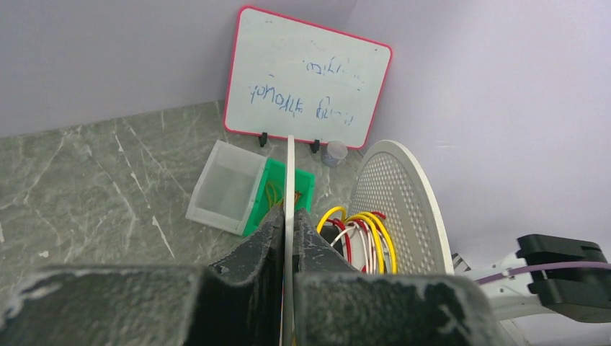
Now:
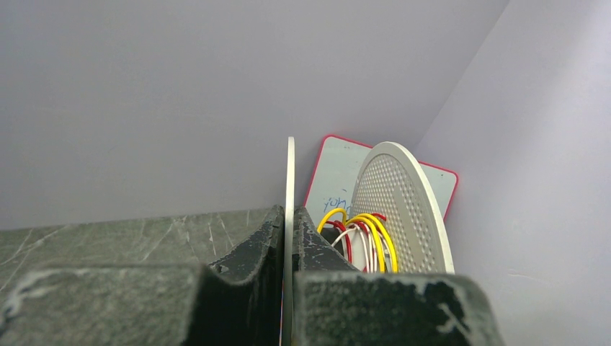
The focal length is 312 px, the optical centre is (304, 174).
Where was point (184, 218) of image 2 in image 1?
[78, 128]
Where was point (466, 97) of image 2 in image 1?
out of view
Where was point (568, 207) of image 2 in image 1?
[497, 73]
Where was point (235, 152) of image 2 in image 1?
[123, 34]
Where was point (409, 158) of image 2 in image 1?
moved
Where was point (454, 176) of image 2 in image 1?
[388, 50]
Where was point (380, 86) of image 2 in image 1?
out of view
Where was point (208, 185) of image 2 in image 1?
[99, 83]
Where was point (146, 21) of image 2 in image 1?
out of view
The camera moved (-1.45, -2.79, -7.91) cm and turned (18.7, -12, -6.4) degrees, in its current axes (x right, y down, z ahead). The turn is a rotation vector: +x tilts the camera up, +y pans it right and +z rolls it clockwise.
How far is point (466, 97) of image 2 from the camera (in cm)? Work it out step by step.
In image 1: out of view, so can't triangulate
Depth: about 88.0 cm
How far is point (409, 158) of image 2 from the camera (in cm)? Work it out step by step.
In image 1: it moved, so can't triangulate
Depth: about 16.2 cm
